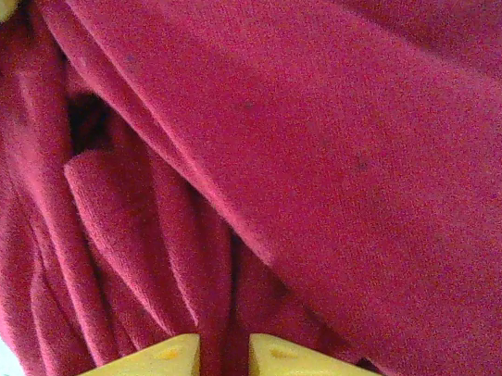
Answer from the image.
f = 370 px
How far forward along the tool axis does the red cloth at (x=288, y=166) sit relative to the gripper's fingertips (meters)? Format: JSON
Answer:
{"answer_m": 0.03}
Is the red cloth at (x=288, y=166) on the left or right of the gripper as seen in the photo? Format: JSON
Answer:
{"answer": "right"}
